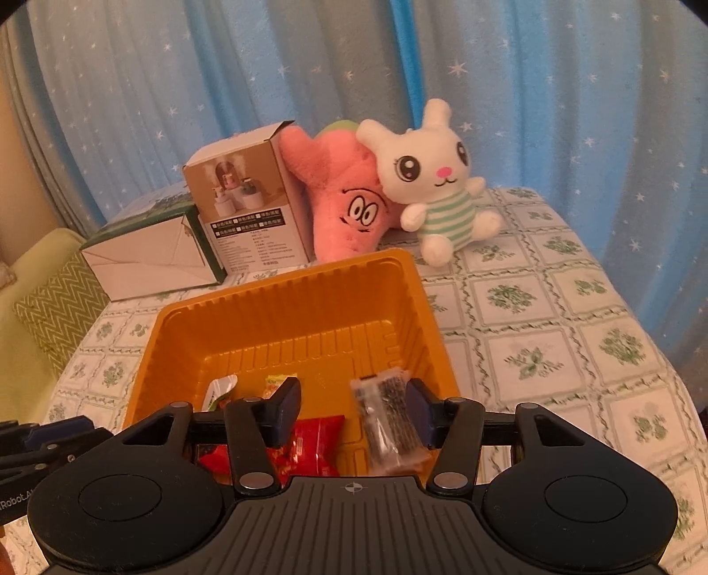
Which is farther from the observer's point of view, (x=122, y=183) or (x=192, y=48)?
(x=122, y=183)

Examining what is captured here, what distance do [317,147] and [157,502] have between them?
404mm

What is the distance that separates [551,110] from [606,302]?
15.30 inches

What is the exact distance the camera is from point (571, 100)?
407 millimetres

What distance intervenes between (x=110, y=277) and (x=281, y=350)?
0.394 m

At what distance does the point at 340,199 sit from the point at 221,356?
23.5cm

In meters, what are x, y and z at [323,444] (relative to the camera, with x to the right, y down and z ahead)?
(-0.022, 0.103, 0.229)

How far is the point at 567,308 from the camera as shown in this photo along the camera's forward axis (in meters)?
0.298

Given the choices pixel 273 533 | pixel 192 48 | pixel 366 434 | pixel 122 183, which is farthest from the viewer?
pixel 122 183

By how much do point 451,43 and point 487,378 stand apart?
0.483 metres

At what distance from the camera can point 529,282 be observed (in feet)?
1.109

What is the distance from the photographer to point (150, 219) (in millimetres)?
412

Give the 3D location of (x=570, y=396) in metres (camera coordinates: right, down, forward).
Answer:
(0.186, 0.077, 0.232)

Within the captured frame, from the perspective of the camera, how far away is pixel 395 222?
16.78 inches

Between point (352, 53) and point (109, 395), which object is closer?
point (109, 395)

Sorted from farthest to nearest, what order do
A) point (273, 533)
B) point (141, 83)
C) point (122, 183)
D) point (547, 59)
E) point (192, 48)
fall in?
point (122, 183) > point (141, 83) > point (192, 48) > point (547, 59) > point (273, 533)

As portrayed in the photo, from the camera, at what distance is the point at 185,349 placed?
329 millimetres

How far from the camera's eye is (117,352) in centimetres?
39.8

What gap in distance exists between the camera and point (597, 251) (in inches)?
23.22

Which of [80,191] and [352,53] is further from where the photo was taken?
[80,191]

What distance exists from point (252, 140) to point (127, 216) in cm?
30.7

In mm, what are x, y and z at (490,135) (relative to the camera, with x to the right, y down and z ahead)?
(230, -287, 469)

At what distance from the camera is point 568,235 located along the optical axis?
383 mm
